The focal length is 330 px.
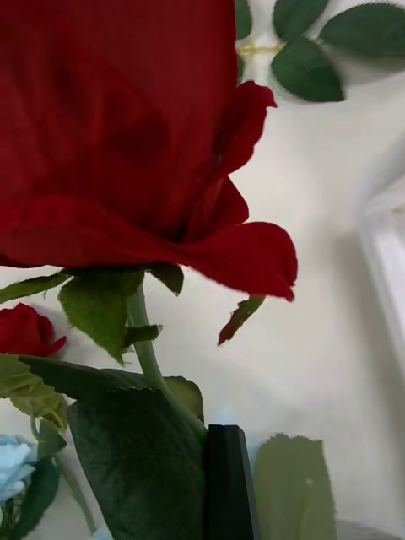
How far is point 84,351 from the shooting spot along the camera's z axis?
32.6 cm

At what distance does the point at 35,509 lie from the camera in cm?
29.0

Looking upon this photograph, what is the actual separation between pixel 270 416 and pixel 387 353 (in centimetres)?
10.2

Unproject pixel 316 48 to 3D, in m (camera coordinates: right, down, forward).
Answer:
(0.081, -0.152, 0.223)

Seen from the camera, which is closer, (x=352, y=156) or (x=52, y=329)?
(x=352, y=156)

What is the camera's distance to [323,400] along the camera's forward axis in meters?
0.25

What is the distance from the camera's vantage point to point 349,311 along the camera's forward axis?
0.24 metres

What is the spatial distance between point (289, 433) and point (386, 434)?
7.0 cm

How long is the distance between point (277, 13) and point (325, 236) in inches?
6.41

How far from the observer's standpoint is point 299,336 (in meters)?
0.25

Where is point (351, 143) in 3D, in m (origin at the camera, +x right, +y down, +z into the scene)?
(0.107, -0.089, 0.231)

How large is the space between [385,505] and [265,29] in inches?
14.29

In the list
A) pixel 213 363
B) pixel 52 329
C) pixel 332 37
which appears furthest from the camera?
pixel 52 329

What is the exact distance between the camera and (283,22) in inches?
9.15

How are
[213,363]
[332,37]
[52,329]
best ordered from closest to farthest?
[332,37] < [213,363] < [52,329]

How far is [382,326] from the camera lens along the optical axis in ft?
0.77

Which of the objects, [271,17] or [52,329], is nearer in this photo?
[271,17]

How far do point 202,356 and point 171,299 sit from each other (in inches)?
2.17

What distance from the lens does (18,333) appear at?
29.1cm

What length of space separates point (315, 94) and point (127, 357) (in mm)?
262

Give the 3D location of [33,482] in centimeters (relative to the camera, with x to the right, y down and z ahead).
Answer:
(-15.8, 20.3, 31.5)

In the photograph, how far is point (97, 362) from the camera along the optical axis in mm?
321

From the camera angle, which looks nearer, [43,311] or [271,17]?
[271,17]
